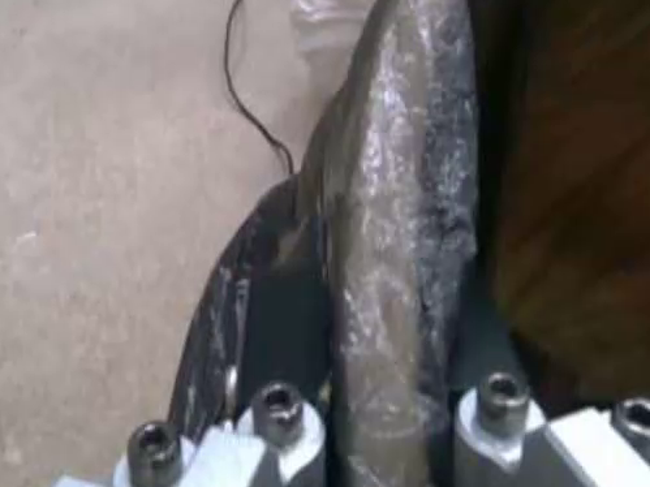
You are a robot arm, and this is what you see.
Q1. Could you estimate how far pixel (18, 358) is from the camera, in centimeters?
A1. 66.3 centimeters

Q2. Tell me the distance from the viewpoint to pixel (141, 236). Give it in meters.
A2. 0.799 meters

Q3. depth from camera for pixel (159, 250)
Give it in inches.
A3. 31.1 inches

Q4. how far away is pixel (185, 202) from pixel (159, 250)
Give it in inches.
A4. 3.1 inches

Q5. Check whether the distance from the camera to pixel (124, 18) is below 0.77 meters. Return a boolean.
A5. False

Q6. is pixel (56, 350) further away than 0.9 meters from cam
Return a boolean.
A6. False

